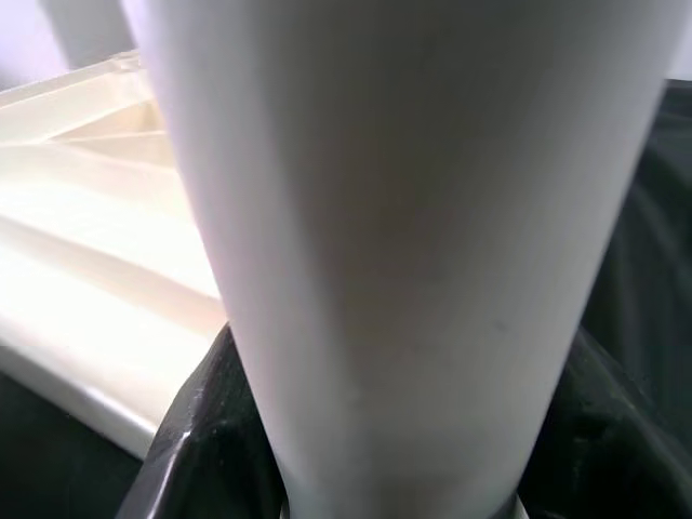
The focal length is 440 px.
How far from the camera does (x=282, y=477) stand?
0.06 metres

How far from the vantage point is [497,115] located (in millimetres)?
43

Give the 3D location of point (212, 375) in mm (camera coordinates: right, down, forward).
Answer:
(-19, 17, 62)

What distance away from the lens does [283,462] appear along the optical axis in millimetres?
60

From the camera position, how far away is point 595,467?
0.183 ft

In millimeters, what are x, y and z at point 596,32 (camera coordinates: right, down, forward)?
(24, -21, 41)

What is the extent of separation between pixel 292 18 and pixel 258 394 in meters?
0.04

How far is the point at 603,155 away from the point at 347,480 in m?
0.05

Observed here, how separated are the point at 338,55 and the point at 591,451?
5.6 cm

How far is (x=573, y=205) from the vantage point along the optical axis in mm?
50

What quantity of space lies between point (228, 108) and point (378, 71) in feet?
0.06

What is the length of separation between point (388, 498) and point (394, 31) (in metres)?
0.06

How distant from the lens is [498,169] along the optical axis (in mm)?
46

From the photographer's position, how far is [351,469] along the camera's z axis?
0.182 feet

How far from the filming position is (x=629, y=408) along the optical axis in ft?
0.18

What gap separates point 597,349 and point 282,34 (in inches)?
2.24

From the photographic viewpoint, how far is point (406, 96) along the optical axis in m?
0.04

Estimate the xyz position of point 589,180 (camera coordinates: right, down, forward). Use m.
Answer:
(0.028, -0.008, 0.049)
